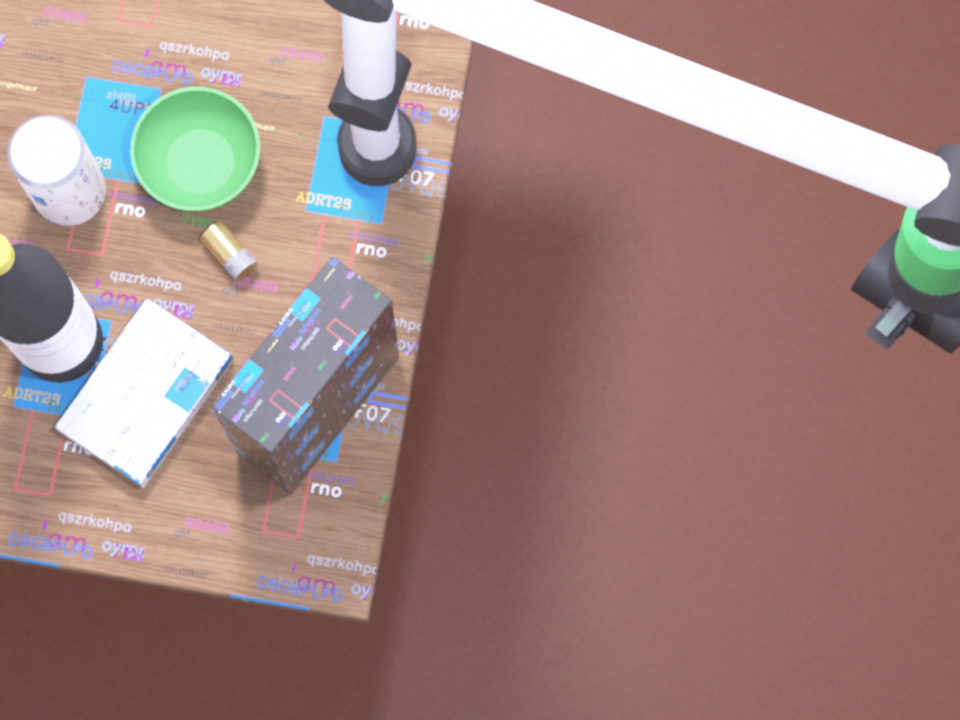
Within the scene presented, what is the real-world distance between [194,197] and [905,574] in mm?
1061

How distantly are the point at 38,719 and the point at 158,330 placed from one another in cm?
79.8

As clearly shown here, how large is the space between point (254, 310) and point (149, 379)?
11.4cm

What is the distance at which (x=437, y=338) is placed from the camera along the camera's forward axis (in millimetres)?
2678

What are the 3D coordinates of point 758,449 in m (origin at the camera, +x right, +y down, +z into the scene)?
(0.333, 0.107, 2.652)

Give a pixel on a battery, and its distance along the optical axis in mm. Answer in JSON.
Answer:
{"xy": [229, 251], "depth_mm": 1966}

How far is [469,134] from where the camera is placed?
2.735 metres

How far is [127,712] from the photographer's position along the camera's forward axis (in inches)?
101.52

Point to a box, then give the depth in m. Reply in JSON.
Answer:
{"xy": [310, 375], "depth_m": 1.754}

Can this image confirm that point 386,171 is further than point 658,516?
No

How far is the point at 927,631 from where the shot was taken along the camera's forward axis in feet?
8.550

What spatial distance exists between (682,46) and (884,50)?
0.252 metres

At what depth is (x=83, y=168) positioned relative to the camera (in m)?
1.895

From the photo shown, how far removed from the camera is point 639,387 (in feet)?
8.751

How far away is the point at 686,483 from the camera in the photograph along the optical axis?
264.2cm

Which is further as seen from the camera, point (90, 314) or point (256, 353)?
point (90, 314)

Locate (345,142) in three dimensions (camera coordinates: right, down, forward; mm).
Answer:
(-120, -194, 1979)

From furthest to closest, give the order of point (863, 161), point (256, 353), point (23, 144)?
1. point (23, 144)
2. point (256, 353)
3. point (863, 161)

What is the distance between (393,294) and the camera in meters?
1.985
